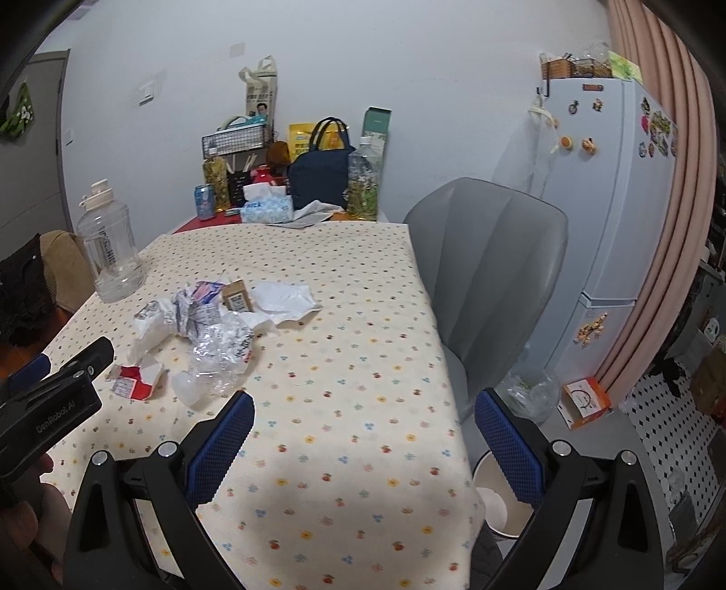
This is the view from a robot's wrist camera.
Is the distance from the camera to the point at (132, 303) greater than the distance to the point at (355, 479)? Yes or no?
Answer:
Yes
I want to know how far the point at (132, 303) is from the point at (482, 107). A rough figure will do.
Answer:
Approx. 133 centimetres
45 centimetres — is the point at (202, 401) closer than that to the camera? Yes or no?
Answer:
Yes
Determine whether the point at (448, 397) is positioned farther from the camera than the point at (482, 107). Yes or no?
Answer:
No
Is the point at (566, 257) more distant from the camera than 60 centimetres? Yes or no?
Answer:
Yes
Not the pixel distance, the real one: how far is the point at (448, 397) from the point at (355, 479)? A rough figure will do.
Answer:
Approx. 13 centimetres
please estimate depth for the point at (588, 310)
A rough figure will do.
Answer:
Approx. 79 centimetres
